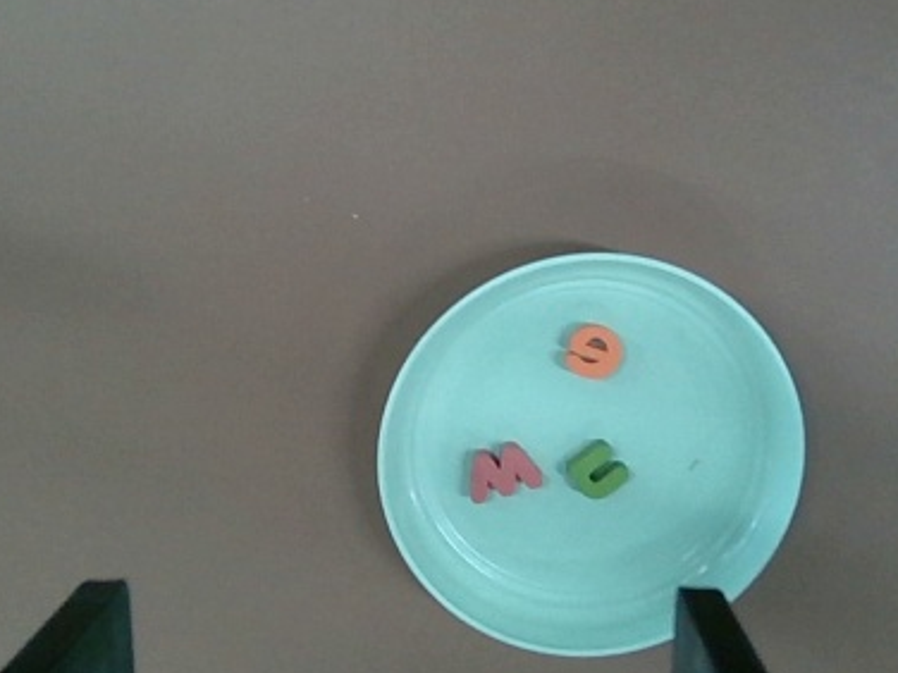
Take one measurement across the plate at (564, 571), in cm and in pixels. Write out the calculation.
Physical size ~ 19.9 cm
Opposite edges: (409, 567), (771, 339)
Size in the image = sqrt((771 - 409)**2 + (567 - 339)**2) = 428 px
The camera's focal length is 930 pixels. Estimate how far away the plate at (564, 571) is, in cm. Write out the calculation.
Depth = focal length * physical size / size in the image = 930 * 19.9 / 428 = 43.2 cm
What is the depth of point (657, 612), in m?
0.456
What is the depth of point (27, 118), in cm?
42.2
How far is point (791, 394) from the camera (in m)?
0.422
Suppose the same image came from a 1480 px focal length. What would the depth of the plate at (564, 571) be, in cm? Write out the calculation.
Depth = focal length * physical size / size in the image = 1480 * 19.9 / 428 = 68.8 cm
